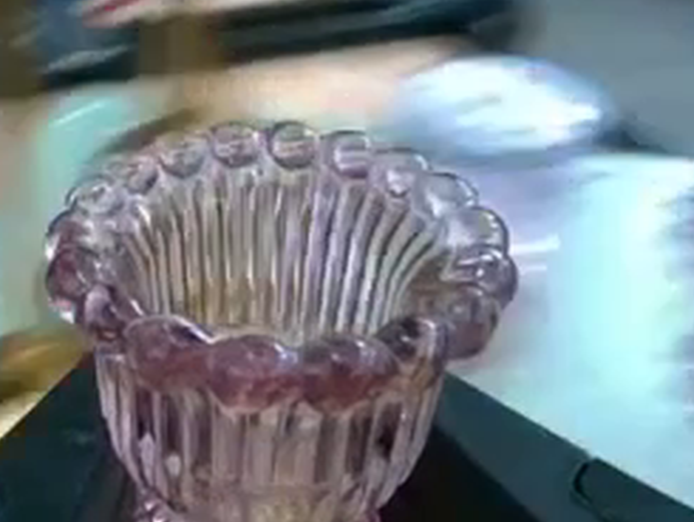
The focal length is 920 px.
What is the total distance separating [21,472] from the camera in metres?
0.070

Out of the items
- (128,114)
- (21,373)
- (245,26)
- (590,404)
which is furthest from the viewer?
(245,26)

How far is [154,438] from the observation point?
76 mm

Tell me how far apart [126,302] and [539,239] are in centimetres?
25.1

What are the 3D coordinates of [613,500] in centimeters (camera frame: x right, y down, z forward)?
(1.9, 1.8, 7.4)

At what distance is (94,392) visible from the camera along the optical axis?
87 millimetres

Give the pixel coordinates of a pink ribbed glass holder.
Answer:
[276,347]

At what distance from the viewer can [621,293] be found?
0.960 feet

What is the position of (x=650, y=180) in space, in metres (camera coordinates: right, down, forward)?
(0.105, -0.029, 0.350)

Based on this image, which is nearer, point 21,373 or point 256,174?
point 256,174

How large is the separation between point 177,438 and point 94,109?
309 millimetres

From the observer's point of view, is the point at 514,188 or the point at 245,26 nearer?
the point at 514,188

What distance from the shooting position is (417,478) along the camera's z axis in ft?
0.294

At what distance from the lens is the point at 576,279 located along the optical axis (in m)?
0.297

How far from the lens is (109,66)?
2.184 feet

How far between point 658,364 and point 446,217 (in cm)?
19.6

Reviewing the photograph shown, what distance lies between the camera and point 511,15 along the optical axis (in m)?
0.793

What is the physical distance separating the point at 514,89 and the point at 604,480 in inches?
9.64
